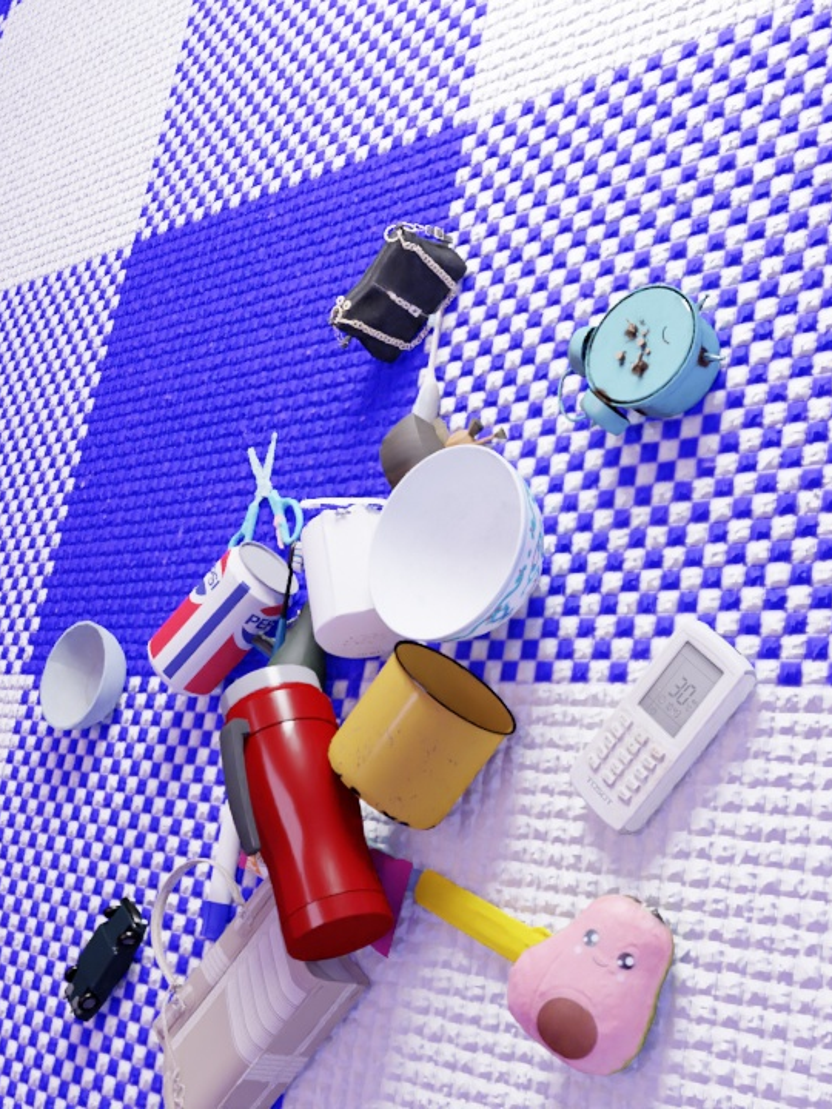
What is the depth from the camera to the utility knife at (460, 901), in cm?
97.0
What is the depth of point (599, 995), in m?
0.825
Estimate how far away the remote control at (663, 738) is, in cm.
88.8
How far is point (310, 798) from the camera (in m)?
0.962
